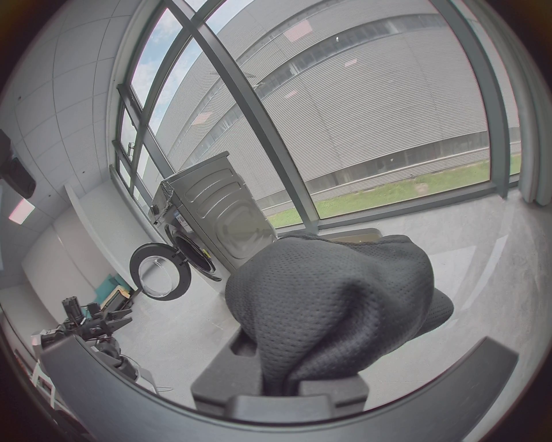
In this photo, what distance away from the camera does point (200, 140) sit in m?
1.21

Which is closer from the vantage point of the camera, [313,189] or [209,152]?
[313,189]

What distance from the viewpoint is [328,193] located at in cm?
107.9

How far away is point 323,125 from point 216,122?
2.731 ft

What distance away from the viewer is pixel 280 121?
0.90 metres

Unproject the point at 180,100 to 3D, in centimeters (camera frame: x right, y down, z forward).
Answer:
(-88.9, -111.8, 100.5)

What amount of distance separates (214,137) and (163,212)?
878 mm

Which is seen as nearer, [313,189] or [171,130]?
[313,189]

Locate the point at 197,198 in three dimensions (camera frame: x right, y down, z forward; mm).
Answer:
(-338, -94, 588)

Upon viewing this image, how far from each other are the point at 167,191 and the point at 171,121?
4.457 ft

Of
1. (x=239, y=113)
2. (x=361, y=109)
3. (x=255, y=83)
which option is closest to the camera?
(x=361, y=109)

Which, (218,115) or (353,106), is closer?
(353,106)

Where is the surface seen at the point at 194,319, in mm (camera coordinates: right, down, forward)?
(-660, 797, 981)

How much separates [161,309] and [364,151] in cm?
246.8

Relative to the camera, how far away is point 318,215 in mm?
1225

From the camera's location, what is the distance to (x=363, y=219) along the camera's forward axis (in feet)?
3.21

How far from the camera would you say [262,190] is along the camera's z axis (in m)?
1.30

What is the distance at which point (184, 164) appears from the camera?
1.50 metres

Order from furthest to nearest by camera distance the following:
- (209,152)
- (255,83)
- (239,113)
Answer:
(209,152) → (239,113) → (255,83)

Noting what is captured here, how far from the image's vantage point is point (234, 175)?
76.7 cm

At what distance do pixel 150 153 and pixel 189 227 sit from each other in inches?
69.32

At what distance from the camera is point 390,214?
0.86 meters

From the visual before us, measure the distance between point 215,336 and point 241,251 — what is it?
0.62 meters
